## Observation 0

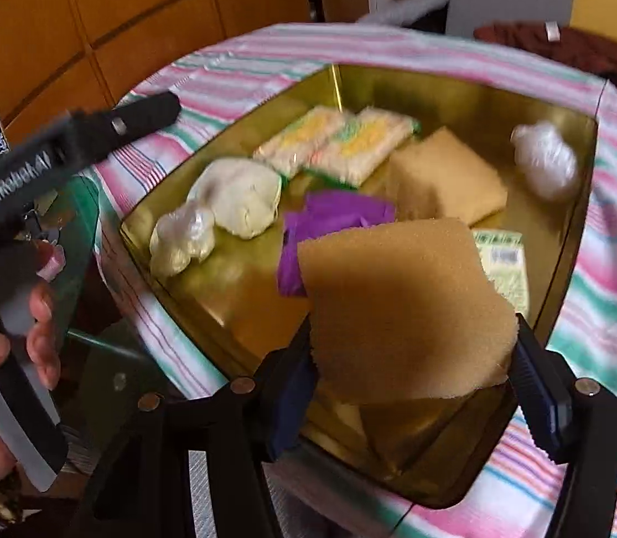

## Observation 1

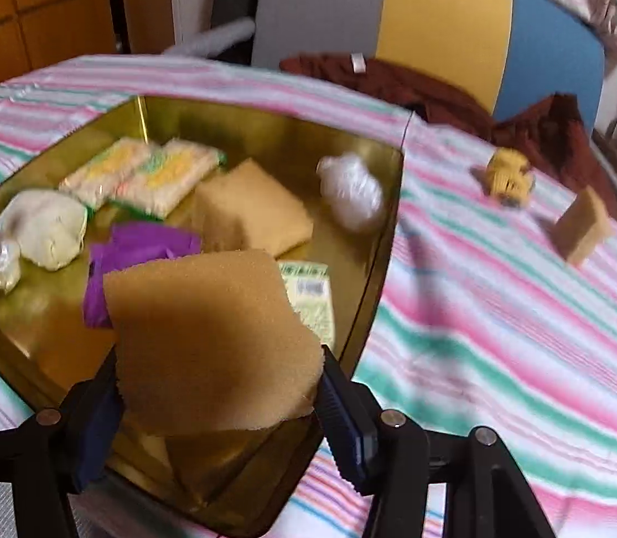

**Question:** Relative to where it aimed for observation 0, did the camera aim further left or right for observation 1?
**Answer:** right

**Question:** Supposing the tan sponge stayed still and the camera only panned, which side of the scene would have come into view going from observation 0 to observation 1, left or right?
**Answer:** right

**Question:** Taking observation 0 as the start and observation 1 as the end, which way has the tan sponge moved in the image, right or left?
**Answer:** left

